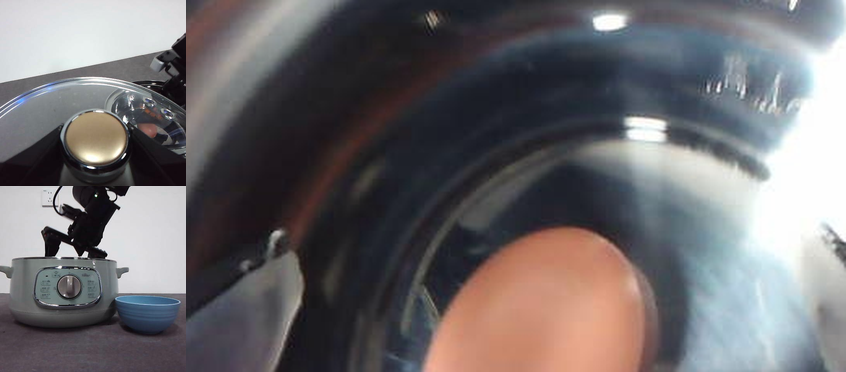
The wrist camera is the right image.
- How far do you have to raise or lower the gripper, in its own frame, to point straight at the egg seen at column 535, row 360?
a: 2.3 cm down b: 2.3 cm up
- a
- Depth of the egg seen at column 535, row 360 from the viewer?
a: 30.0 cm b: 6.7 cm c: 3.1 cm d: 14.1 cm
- d
